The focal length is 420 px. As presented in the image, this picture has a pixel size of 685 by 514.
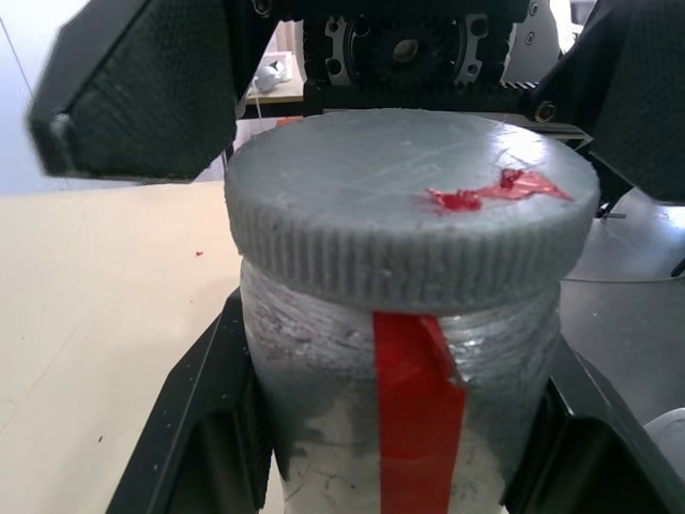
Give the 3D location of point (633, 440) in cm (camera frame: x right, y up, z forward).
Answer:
(3.9, -2.4, 5.5)

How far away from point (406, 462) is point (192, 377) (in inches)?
1.31

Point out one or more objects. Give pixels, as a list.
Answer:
- lid (412, 210)
- red tape strip (414, 411)

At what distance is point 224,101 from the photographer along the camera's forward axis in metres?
0.08

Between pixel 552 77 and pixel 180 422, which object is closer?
pixel 180 422

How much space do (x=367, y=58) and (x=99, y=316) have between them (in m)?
0.38

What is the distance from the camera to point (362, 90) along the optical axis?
10.9 cm

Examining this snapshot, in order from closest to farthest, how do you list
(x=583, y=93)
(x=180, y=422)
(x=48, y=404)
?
(x=180, y=422)
(x=583, y=93)
(x=48, y=404)

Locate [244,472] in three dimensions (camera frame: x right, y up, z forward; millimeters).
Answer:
(-15, -32, 63)

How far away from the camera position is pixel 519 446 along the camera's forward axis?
63 mm

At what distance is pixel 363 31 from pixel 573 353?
0.09m

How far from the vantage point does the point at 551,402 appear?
2.39 inches

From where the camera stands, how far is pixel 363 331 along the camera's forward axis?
53mm

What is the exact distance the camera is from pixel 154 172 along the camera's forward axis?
0.06 metres

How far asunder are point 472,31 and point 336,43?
0.03 meters

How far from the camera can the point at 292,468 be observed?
6.7 centimetres

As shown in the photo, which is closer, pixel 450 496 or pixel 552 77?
pixel 450 496

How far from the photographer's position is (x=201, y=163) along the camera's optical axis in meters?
0.07
